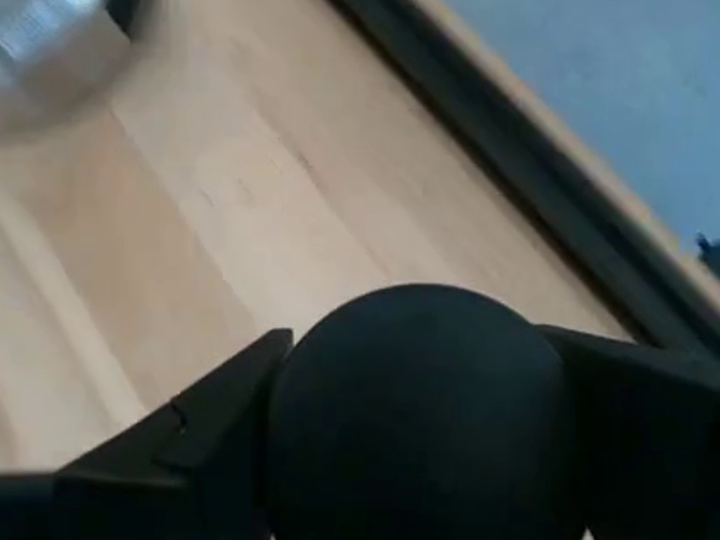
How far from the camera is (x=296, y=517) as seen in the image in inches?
2.99

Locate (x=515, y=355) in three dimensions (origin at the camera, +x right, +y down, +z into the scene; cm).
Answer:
(2.2, 1.2, 8.1)

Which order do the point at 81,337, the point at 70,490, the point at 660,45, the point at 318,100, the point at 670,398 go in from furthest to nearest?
the point at 660,45 > the point at 318,100 > the point at 81,337 > the point at 670,398 > the point at 70,490

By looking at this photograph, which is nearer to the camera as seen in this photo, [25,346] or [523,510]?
[523,510]

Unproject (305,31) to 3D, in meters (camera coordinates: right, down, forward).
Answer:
(-0.022, -0.098, 0.236)

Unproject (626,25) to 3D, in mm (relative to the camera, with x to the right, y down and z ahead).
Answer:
(570, -522, 1214)

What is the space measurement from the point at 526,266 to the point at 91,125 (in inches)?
6.97

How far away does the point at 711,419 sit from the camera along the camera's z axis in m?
0.061

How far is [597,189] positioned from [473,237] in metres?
0.045

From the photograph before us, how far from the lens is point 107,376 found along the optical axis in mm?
200

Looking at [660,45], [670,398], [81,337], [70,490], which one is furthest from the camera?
[660,45]

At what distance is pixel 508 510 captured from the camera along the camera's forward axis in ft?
0.239

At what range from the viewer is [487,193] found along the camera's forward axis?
21.0cm

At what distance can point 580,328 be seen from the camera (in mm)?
194

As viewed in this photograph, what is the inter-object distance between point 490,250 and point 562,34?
3.910 ft

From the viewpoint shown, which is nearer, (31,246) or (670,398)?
(670,398)

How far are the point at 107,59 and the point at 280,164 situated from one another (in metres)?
0.083

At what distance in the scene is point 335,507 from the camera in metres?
0.074

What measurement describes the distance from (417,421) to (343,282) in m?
0.131

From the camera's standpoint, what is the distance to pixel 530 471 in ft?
0.246

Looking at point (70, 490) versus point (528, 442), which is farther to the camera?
point (528, 442)

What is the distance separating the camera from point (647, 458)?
0.228 ft

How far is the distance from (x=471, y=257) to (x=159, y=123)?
132 mm
